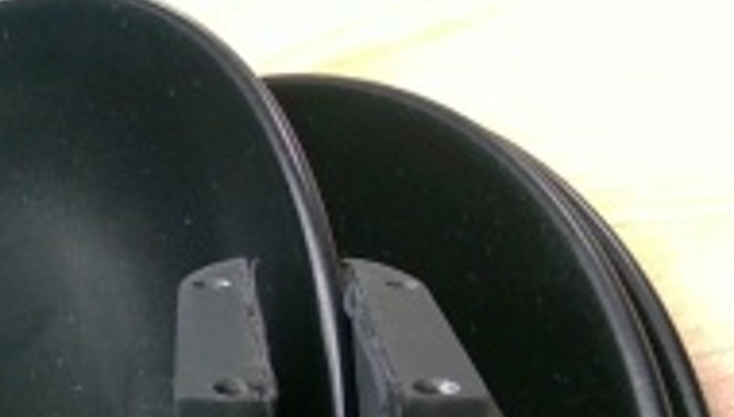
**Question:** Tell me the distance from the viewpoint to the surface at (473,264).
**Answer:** 12.0 centimetres

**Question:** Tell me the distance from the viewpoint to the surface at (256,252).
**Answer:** 10.9 centimetres

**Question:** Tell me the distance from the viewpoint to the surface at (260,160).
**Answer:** 11.1 centimetres

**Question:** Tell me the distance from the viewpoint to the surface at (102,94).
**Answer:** 16.3 centimetres

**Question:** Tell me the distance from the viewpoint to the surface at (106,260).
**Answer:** 15.7 centimetres

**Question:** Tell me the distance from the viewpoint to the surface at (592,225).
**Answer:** 12.3 centimetres

